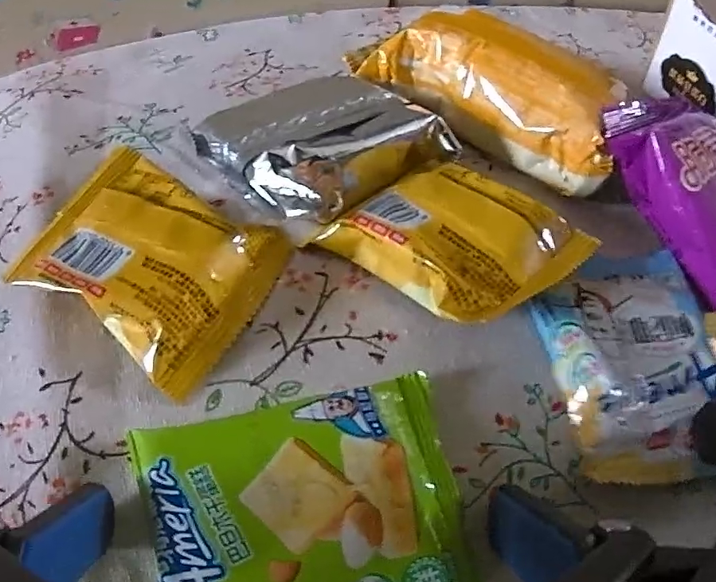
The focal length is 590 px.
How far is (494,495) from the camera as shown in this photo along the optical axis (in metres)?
0.128

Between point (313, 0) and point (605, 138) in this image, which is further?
point (313, 0)

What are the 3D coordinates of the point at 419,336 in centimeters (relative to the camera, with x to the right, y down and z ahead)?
(1.9, 1.4, 18.5)

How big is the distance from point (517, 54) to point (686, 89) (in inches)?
4.68

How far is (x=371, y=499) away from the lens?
0.136m

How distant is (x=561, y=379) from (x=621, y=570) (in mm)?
102

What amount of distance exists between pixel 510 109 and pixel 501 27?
0.148 feet

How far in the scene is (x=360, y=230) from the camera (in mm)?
187

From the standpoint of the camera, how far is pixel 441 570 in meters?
0.124

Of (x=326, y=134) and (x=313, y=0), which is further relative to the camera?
(x=313, y=0)

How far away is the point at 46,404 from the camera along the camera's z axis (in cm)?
15.7

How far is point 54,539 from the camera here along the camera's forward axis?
3.76 inches

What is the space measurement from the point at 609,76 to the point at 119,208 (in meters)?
0.206

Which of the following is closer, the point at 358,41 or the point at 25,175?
the point at 25,175

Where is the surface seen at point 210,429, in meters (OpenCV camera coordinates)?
(-0.037, 0.035, 0.143)

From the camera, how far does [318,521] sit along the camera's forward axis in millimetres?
131

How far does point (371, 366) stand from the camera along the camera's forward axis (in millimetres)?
177
